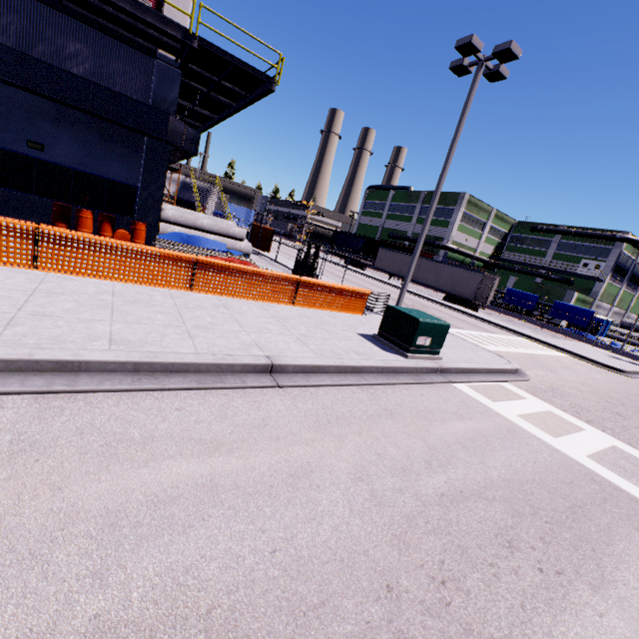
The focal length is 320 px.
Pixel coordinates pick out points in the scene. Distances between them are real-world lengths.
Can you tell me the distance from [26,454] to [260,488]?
2215 millimetres

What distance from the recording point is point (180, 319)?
672cm

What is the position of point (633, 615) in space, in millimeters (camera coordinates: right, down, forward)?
(3081, 2905, 3135)

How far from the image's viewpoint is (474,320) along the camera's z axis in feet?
78.2

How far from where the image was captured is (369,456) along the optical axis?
441cm

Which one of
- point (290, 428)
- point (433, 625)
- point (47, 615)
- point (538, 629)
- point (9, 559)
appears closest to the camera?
point (47, 615)

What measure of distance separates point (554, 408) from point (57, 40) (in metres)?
20.5

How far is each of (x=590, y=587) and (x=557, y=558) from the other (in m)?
0.32

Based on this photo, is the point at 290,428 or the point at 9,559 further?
the point at 290,428

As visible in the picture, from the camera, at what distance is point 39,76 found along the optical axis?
421 inches

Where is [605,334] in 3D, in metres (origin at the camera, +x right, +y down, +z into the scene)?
(43.98, 2.38, 49.12)

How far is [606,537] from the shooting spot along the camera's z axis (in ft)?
13.6

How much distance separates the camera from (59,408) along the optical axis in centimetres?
367

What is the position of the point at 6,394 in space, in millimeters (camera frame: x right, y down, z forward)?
(-3576, 861, 3650)

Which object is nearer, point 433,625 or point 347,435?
point 433,625

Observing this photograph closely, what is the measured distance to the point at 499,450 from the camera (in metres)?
5.61

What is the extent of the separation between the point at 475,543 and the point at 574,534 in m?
1.66

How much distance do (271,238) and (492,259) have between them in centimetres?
4881

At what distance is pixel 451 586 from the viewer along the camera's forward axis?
2.90 meters

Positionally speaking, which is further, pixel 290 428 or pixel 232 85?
pixel 232 85

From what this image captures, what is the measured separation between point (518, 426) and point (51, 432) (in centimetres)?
798

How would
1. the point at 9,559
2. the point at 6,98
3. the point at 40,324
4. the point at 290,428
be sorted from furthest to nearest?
the point at 6,98 > the point at 40,324 > the point at 290,428 > the point at 9,559

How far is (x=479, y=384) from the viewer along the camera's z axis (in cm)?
897
